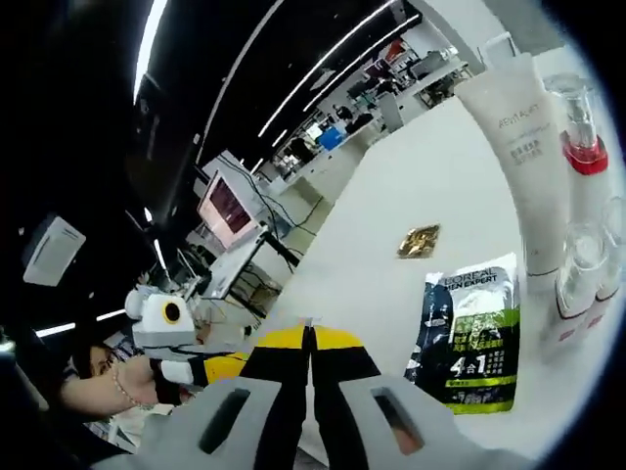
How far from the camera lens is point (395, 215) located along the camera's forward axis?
39.8 cm

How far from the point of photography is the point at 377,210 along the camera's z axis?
0.477 meters

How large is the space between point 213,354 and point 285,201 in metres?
3.686

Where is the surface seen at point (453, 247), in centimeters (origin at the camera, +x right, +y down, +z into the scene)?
(19.1, 1.5, 22.9)

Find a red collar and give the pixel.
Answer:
(586, 159)

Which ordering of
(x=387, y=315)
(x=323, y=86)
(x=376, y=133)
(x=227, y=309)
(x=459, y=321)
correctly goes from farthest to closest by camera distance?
(x=323, y=86)
(x=376, y=133)
(x=227, y=309)
(x=387, y=315)
(x=459, y=321)

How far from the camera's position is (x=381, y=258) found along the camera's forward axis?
0.338 m

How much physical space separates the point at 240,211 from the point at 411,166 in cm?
52.6

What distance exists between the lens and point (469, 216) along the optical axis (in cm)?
23.4

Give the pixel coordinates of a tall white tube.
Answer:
[518, 147]

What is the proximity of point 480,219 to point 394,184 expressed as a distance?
31.1 centimetres

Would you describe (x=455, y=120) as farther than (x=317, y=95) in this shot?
No

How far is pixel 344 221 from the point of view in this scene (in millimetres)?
579

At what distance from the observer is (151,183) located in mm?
624

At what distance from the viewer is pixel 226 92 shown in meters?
2.733

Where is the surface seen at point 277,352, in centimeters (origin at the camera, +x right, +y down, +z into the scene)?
(-1.4, 5.0, 7.8)

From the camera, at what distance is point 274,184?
3724 millimetres

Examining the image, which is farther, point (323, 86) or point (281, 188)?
point (323, 86)

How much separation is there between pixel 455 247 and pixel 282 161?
5.566m

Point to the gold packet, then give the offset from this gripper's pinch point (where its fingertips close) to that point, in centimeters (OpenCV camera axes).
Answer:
(419,241), offset (15.9, -4.7, 16.3)
